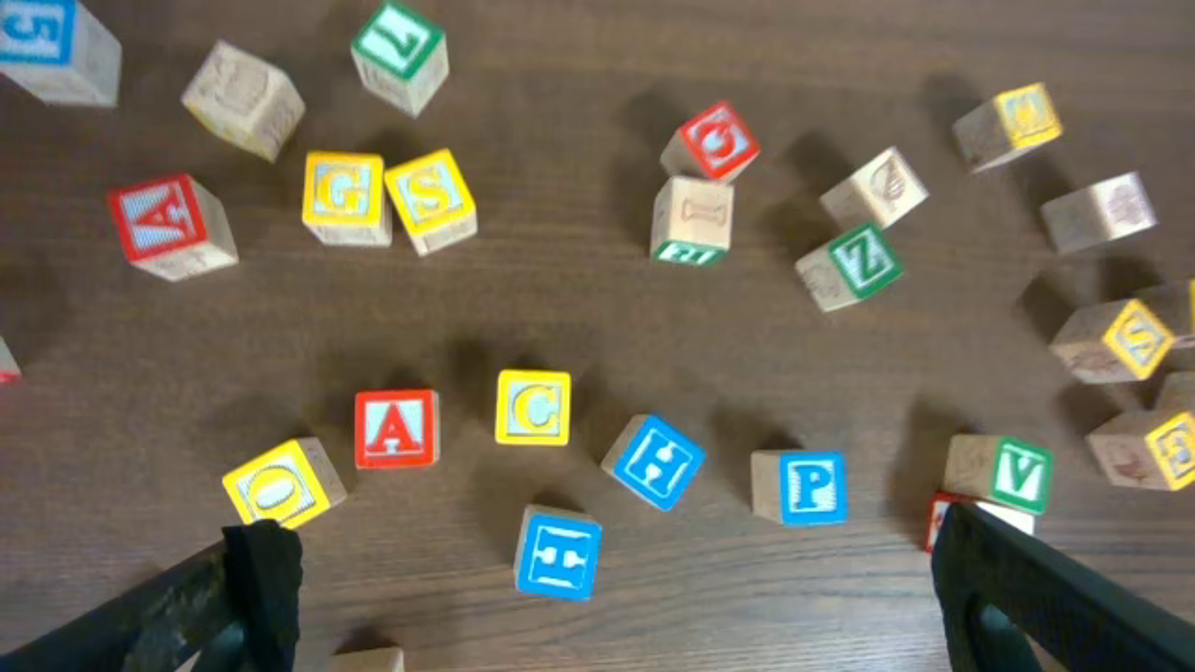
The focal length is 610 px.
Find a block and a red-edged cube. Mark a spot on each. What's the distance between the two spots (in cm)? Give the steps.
Block: pixel (168, 213), depth ≈ 23.8 cm
Red-edged cube: pixel (396, 411), depth ≈ 24.2 cm
Offset across the image ≈ 12.0 cm
Depth offset = 24.2 - 23.8 = 0.4 cm
Straight-line distance = √(offset across the image² + depth offset²) = √(12.0² + 0.4²) = 12.0 cm
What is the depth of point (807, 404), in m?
0.303
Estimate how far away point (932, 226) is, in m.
0.329
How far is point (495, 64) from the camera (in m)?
0.302
